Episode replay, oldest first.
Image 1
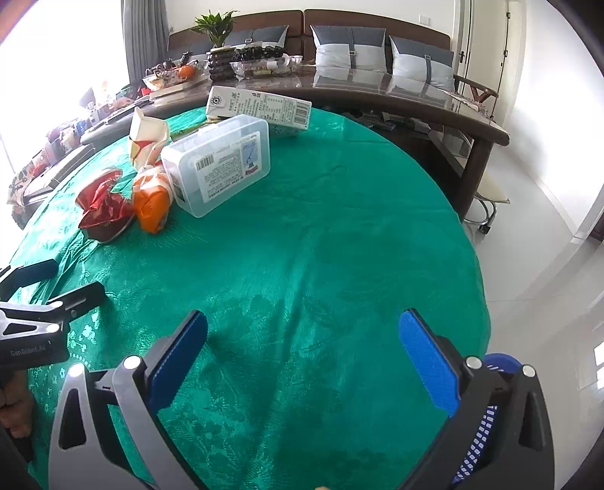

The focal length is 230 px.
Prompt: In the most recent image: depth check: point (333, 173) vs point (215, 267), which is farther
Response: point (333, 173)

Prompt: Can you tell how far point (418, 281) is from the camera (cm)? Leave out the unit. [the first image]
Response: 13.3

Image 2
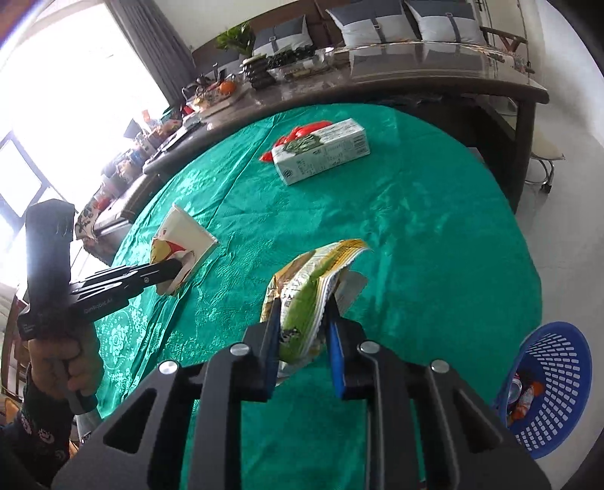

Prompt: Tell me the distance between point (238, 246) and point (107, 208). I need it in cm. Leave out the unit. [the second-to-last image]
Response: 12.5

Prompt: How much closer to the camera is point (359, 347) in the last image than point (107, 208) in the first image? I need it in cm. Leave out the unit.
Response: 6.5

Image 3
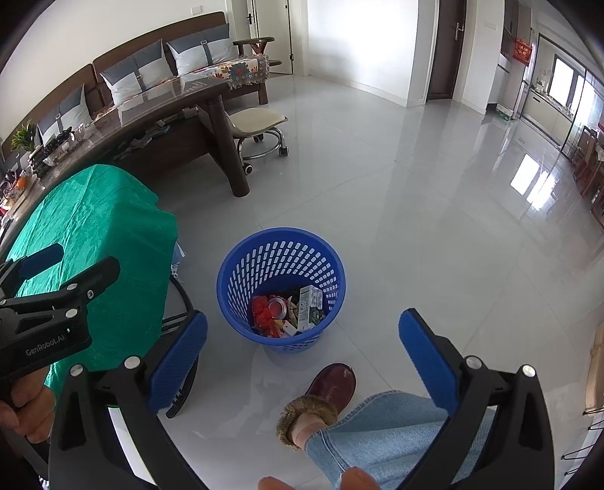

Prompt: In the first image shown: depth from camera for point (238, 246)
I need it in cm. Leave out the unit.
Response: 15.1

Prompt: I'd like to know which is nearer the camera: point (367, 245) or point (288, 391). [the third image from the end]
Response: point (288, 391)

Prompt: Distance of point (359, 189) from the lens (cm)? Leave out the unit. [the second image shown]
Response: 23.9

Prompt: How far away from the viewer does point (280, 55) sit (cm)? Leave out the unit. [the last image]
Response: 214.8

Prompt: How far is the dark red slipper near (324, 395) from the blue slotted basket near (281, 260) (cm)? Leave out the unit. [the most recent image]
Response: 35.4

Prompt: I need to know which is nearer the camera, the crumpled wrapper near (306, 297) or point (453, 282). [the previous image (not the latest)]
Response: crumpled wrapper near (306, 297)

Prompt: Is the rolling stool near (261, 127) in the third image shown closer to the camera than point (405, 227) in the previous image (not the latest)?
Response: no

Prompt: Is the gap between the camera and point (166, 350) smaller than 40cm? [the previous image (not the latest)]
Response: yes

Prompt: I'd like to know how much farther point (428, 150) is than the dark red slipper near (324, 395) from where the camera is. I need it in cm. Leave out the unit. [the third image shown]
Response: 69.0

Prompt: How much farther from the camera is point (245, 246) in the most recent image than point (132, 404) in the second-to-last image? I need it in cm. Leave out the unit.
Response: 45.0

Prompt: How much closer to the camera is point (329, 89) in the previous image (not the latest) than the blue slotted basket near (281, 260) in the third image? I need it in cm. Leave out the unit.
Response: 16.6

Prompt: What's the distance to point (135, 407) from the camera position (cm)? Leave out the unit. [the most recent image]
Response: 4.2

